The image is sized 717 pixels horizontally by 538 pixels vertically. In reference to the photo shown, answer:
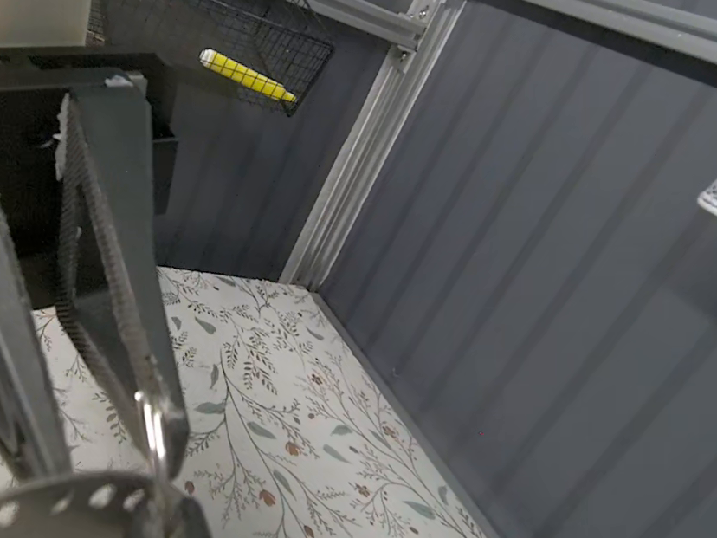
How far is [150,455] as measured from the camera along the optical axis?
0.328 feet

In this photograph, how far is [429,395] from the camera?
2.625 ft

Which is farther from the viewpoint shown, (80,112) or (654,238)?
(654,238)

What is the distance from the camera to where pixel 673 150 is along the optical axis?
630mm

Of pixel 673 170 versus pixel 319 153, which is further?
pixel 319 153

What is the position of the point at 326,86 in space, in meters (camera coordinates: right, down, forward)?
(-0.047, -0.234, 0.805)

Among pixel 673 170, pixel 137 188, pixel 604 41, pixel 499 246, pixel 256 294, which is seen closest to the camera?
pixel 137 188

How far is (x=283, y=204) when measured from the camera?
2.863 feet

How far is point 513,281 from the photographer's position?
73.2 centimetres

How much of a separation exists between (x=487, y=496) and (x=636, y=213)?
1.033 ft

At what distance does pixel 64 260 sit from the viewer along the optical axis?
14.4 cm

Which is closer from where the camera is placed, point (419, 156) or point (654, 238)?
point (654, 238)

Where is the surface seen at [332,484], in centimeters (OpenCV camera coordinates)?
(-3.4, 19.3, 60.7)

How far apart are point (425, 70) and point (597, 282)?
33.7 cm

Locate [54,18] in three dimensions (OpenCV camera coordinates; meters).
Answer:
(-0.081, -0.064, 0.138)

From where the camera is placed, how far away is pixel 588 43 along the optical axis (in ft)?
2.26

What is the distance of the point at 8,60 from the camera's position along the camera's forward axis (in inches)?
5.10

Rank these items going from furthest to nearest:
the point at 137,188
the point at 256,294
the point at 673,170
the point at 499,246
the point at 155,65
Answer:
1. the point at 256,294
2. the point at 499,246
3. the point at 673,170
4. the point at 155,65
5. the point at 137,188

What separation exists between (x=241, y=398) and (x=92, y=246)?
1.684 feet

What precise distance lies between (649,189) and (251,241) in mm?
477

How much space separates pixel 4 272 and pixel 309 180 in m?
0.79

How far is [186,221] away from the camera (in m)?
0.80

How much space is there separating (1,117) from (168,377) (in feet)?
0.24
